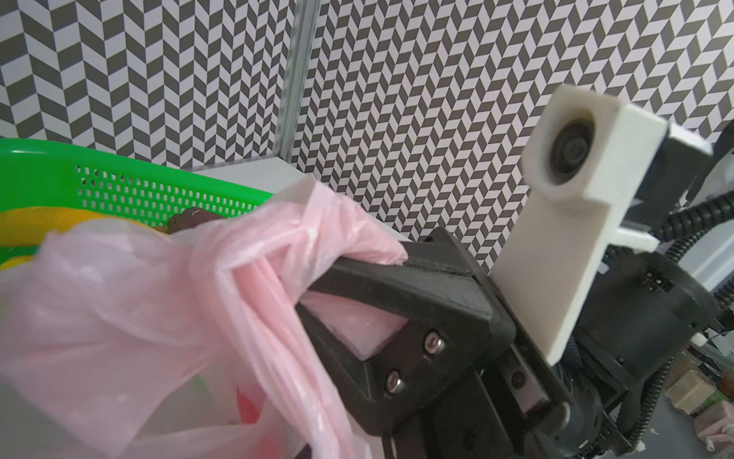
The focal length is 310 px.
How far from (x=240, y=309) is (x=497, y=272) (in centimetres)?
10.3

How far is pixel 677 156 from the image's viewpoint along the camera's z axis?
0.257 feet

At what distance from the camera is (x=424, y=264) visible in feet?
0.347

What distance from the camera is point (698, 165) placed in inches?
3.15

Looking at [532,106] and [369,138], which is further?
[369,138]

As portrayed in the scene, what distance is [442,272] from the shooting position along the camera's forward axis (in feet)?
0.353

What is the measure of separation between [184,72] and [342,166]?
34.1cm

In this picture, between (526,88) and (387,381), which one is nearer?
(387,381)

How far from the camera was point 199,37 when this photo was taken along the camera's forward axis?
59.6cm

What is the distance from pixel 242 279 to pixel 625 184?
0.102 m

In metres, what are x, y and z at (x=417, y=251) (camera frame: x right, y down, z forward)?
(0.020, 0.008, 0.112)

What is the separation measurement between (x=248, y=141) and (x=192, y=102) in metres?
0.153

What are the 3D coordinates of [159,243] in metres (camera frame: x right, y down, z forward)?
(-0.049, 0.004, 0.085)

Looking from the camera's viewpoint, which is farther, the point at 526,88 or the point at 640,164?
the point at 526,88

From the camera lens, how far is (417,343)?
0.325ft

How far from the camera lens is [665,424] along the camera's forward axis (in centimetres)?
47.0

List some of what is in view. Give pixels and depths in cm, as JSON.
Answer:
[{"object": "bunched handle strips", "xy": [254, 293], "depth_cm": 7.3}]

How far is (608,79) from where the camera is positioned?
53.3cm
